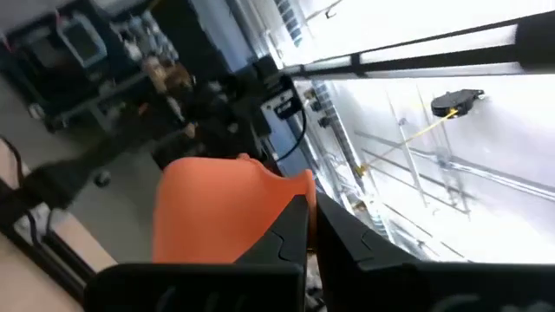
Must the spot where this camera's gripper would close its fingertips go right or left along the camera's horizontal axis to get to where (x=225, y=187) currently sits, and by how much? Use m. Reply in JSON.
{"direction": "left", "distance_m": 0.035}

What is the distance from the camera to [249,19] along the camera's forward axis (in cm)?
451.8

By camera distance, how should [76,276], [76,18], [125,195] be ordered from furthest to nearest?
[125,195] > [76,18] > [76,276]

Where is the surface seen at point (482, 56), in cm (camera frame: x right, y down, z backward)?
(78.1, -38.7, -106.5)

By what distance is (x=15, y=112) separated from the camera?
1934 mm

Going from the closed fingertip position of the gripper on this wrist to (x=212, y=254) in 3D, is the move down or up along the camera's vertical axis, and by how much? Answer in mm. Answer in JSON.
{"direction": "down", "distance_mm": 23}

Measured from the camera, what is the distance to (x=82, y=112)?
2.343 metres

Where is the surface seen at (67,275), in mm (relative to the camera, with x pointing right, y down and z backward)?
(-437, 243, -576)

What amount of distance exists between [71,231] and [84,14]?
210.2 cm

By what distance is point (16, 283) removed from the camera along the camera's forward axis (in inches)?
19.47

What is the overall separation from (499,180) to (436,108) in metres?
0.951

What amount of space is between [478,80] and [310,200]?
2570 mm

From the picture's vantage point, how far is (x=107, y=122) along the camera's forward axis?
2746mm

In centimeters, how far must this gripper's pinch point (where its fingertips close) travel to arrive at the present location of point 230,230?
3.8

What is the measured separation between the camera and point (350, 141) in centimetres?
442.6

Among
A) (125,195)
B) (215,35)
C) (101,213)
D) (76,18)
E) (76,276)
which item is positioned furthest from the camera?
(215,35)

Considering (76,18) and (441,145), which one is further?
(441,145)

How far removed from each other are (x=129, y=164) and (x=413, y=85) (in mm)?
3189

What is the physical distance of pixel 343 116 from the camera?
431.6 cm

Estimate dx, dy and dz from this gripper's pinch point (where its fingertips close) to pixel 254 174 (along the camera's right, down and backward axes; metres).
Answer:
(-0.022, -0.010, -0.026)

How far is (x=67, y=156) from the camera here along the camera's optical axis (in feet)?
7.207

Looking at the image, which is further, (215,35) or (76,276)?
(215,35)

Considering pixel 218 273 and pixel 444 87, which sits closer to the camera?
pixel 218 273

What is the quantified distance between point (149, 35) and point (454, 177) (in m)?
3.196

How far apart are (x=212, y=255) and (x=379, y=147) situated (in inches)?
157.63

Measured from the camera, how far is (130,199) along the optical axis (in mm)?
2840

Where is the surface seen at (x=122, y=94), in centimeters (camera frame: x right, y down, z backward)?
(-140.4, -57.6, -252.3)
